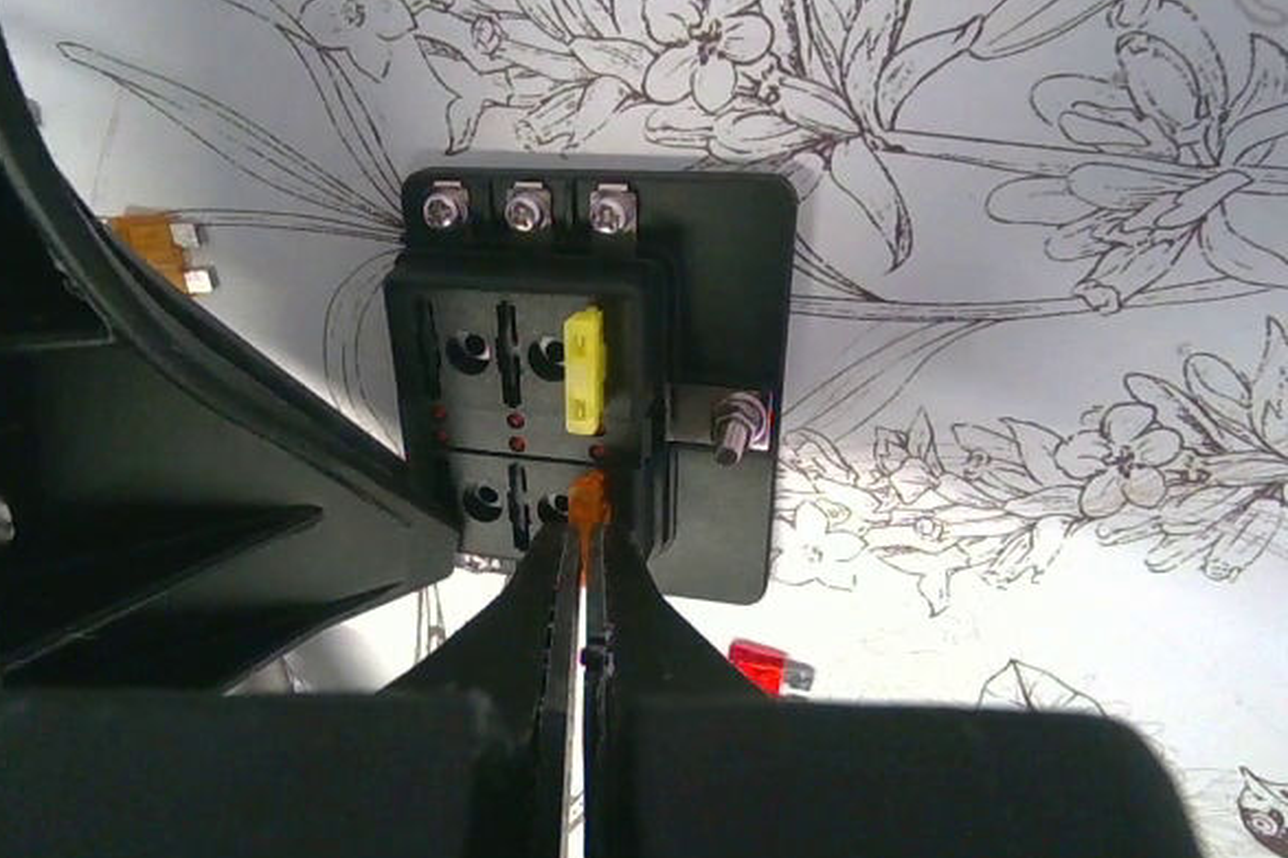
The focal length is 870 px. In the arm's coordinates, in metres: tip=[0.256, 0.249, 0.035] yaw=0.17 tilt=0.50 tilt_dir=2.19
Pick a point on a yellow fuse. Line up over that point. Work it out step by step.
Yellow fuse: pixel (582, 334)
Spot straight below the gripper: (602, 464)
Error right in the picture ~ 0.004 m
Error up in the picture ~ 0.036 m
Picture right, in the arm's axes = (cos(yaw), sin(yaw)) = (cos(0.17), sin(0.17)) = (0.986, 0.169)
Picture up, in the arm's axes = (-sin(yaw), cos(yaw)) = (-0.169, 0.986)
Move = error right * picture right + error up * picture up = 0.004 * (0.986, 0.169) + 0.036 * (-0.169, 0.986) = (-0.002, 0.036) m
Goal = tip + move = (0.256, 0.249) + (-0.002, 0.036) = (0.254, 0.285) m
Distance to move = sqrt((-0.002)**2 + 0.036**2) = 0.036 m
Lined up already (within 0.02 m)? 0.036 >= 0.02, so no
